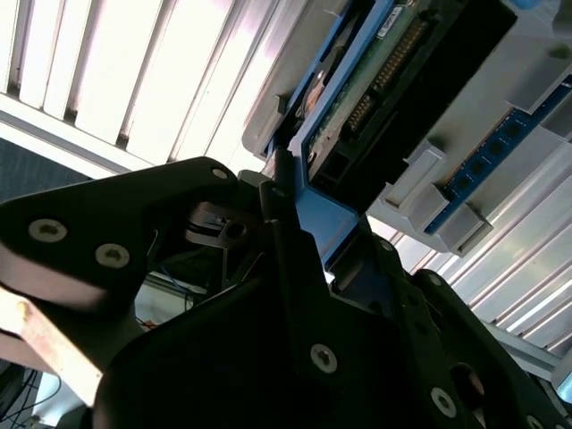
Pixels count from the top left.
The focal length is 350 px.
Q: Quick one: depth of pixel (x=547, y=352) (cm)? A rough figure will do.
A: 39
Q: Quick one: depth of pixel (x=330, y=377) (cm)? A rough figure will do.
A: 6
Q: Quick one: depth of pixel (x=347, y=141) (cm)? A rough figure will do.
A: 11
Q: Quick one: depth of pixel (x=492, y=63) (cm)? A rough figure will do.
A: 23
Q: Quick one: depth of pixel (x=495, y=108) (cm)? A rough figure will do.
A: 25
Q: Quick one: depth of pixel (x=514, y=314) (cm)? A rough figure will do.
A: 36
